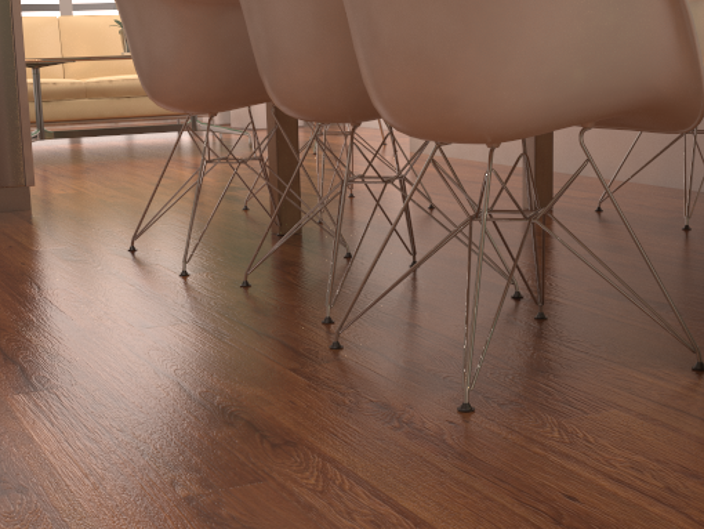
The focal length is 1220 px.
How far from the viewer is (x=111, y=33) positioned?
8514 millimetres

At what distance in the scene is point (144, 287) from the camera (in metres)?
3.04

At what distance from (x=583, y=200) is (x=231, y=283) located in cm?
181

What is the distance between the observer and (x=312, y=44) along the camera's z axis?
258 centimetres

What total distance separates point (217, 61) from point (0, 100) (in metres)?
1.65

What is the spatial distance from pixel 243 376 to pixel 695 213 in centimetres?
231

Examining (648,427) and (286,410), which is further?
(286,410)

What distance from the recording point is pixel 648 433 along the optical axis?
1827 mm

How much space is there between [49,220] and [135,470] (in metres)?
2.76

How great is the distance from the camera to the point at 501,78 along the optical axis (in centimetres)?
194

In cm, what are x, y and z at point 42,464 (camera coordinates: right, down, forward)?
(-45, 29, 175)

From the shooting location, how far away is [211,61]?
10.4 feet

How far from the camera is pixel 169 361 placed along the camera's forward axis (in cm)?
232

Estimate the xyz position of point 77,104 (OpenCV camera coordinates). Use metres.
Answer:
(-1.78, -1.04, 7.88)

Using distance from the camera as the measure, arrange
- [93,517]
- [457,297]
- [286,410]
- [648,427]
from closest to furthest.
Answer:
[93,517] < [648,427] < [286,410] < [457,297]

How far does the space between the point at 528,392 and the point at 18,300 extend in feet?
4.64

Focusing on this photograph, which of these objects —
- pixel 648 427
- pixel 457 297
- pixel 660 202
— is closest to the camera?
pixel 648 427

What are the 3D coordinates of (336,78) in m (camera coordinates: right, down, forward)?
(-0.03, -0.39, 2.59)

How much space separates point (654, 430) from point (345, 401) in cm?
50

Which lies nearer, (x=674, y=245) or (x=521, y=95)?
(x=521, y=95)

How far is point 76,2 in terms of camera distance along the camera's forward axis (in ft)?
31.5

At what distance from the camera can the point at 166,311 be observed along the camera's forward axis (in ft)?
9.05

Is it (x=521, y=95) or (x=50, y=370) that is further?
(x=50, y=370)
